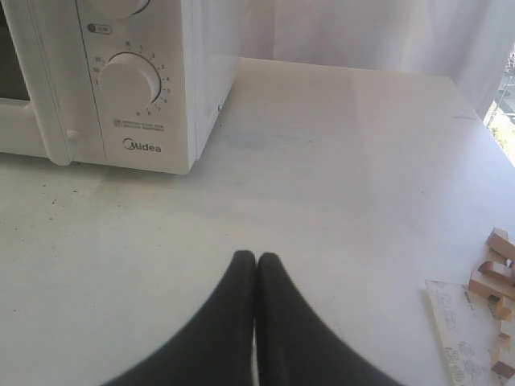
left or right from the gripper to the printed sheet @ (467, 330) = Right
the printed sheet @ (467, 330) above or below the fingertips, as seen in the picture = Below
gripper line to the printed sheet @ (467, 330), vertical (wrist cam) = Down 0.12 m
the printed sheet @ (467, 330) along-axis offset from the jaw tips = 0.12 m
